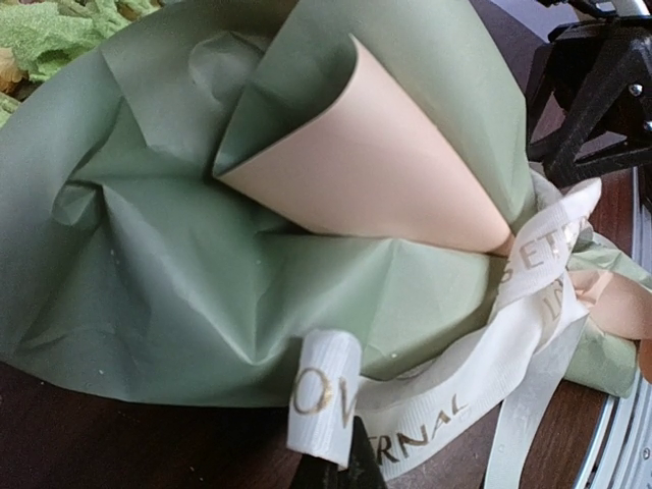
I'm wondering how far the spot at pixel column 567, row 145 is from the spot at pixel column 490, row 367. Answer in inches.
About 4.1 inches.

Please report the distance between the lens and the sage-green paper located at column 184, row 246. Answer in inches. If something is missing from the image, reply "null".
About 3.0 inches.

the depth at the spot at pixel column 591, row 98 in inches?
About 4.3 inches.

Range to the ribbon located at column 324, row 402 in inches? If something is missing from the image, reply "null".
About 2.4 inches.

